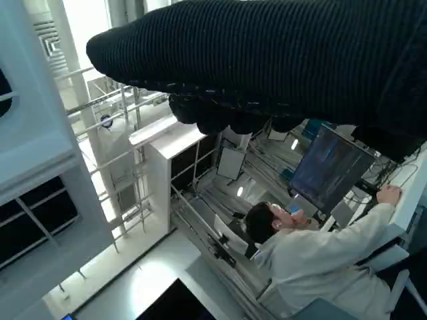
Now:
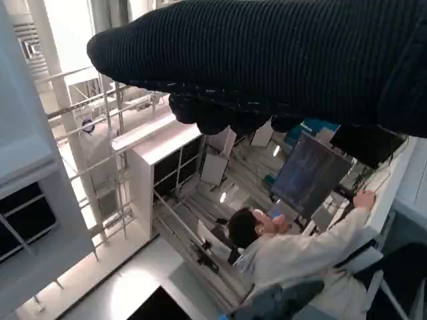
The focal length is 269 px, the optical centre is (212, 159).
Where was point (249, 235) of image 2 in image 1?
[266, 231]
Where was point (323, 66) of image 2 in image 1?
on the gripper
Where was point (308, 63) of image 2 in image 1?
on the gripper
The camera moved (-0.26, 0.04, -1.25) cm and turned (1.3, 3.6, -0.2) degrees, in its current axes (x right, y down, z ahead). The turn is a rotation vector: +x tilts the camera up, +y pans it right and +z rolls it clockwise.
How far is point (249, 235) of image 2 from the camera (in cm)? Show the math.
Same point in image 1: (266, 231)
Lens distortion: small
Corrected for the turn = (266, 231) rotated by (-1.3, -3.6, 0.2) degrees = (249, 237)
Shift in y = 237 - 235 = 2 px, too small to triangulate
Estimated depth ≈ 118.7 cm
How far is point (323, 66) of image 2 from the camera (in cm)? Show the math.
Same point in image 1: it moves with the camera, so can't triangulate
Estimated depth ≈ 6.0 cm
